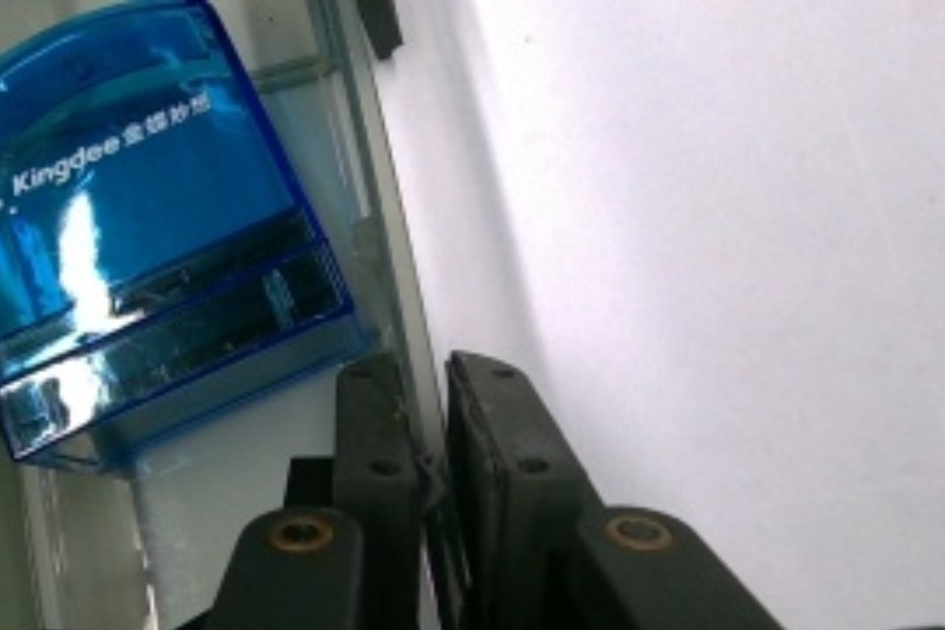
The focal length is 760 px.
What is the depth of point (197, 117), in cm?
10.4
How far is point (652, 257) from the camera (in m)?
0.117
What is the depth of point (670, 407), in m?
0.114
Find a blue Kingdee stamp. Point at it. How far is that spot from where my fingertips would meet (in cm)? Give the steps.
Where the fingertips would meet: pixel (442, 433), depth ≈ 11.2 cm
Blue Kingdee stamp: pixel (131, 225), depth ≈ 10.2 cm
Forward = object depth - fingertip depth = 10.2 - 11.2 = -1.0 cm
Right of the fingertips ≈ -4.3 cm
Down from the fingertips ≈ -2.8 cm
Straight-line distance = √(forward² + right² + down²) = √((-1.0)² + (-4.3)² + (-2.8)²) = 5.2 cm
